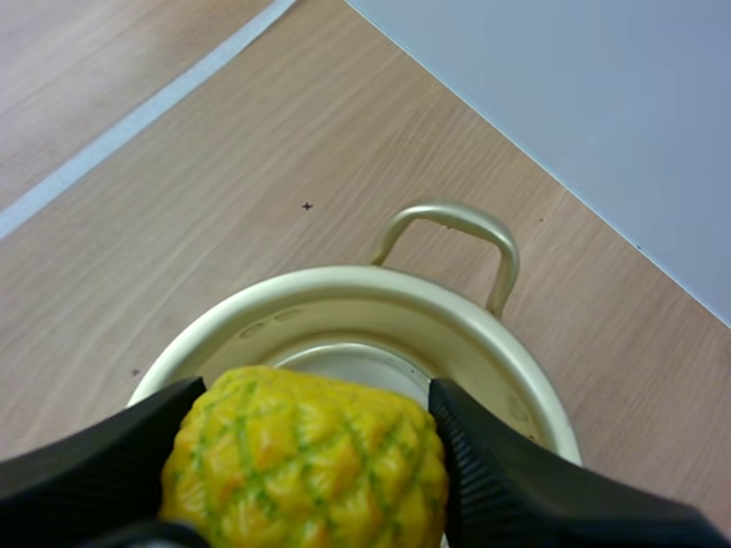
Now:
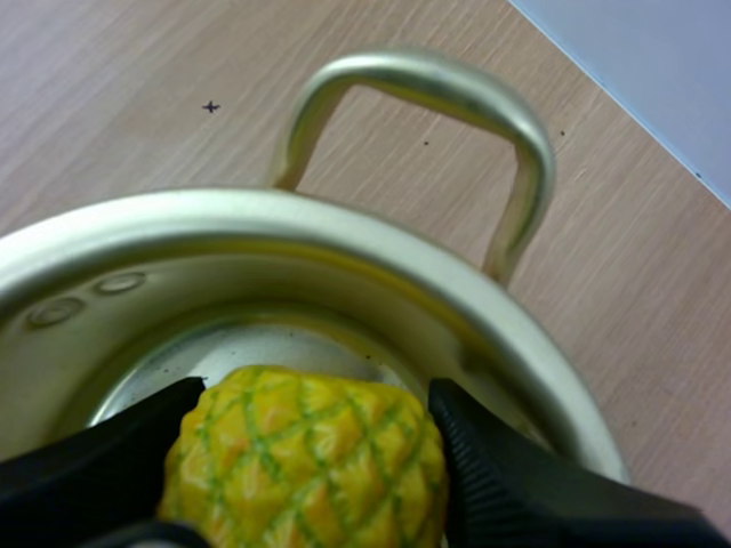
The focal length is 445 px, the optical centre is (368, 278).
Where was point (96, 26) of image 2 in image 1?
[236, 156]
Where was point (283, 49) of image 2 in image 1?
[354, 168]
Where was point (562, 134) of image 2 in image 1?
[541, 220]
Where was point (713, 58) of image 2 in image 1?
[644, 168]
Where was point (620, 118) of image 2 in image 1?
[582, 209]
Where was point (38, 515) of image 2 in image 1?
on the gripper
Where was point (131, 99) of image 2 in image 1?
[257, 202]
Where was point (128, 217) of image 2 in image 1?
[302, 280]
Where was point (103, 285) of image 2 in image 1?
[279, 316]
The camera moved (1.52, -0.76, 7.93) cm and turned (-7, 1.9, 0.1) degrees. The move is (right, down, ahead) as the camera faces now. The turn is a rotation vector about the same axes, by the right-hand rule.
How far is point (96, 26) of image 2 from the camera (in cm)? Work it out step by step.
In image 1: (236, 156)
Lens distortion: small
With the camera's turn undone = (236, 156) rotated by (7, -1.9, -0.1) degrees = (213, 94)
Shift in x = 213 - 96 = 117 px
Pixels from centre = 213 - 368 = -155 px
Depth = (focal length × move right - pixels from centre × move ahead) / shift = (445 × 1.52 - (-155) × 7.93) / 117 = (676.4 - (-1229.15)) / 117 = 1905.55 / 117 = 16.3 cm
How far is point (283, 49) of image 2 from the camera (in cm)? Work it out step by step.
In image 1: (354, 168)
Lens distortion: small
With the camera's turn undone = (354, 168) rotated by (7, -1.9, -0.1) degrees = (338, 108)
Shift in y = 108 - 49 = 59 px
Pixels from centre = 108 - 278 = -170 px
Depth = (focal length × move down - pixels from centre × move ahead) / shift = (445 × (-0.76) - (-170) × 7.93) / 59 = (-338.2 - (-1348.1)) / 59 = 1009.9 / 59 = 17.1 cm
